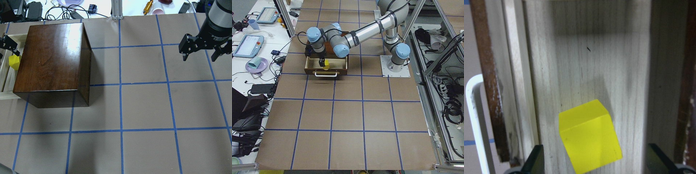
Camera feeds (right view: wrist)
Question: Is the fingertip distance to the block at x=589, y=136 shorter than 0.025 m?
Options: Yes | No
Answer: Yes

